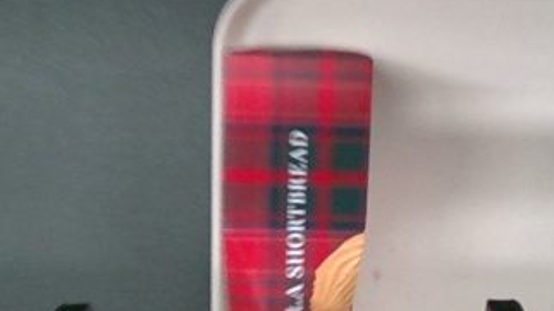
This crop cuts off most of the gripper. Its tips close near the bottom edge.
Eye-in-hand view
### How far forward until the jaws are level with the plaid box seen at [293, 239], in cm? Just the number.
2.1

